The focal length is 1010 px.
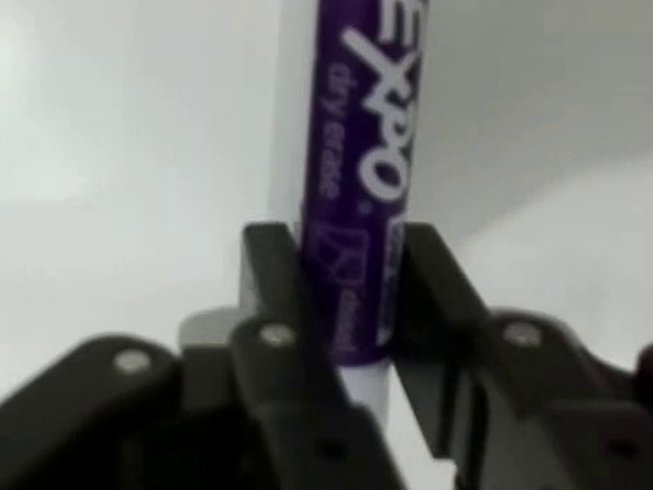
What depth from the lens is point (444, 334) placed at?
14.0 cm

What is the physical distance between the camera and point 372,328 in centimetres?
15.5

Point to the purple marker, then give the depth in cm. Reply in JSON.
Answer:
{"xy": [367, 96], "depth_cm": 14.2}

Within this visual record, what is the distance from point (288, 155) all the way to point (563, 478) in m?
0.092

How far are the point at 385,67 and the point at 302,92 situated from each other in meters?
0.036

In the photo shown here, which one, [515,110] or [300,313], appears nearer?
[300,313]

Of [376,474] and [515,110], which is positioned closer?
[376,474]

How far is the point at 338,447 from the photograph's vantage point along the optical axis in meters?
0.101

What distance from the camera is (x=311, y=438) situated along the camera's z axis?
10.2cm

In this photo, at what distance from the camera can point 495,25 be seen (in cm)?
17.7

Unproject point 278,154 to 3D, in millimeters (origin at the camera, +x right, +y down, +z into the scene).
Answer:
(-9, -16, 180)

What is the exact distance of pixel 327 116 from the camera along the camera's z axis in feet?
0.473

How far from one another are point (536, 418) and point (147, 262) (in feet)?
0.309

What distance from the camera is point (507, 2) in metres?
0.175

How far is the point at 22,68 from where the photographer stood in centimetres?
16.4

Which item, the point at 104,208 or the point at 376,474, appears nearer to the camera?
the point at 376,474

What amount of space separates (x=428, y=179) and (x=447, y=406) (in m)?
0.060

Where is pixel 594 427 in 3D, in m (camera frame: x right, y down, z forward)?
(0.026, 0.018, 0.108)
